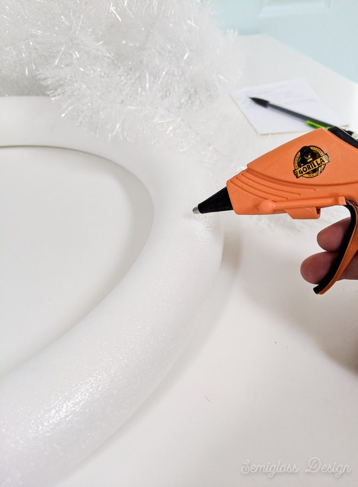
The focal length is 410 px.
Work out which of the black and orange label and the white paper card is closer to the camera.
Answer:
black and orange label
The black and orange label: how wide? Answer in inches. Just the number.
Answer:
0.9
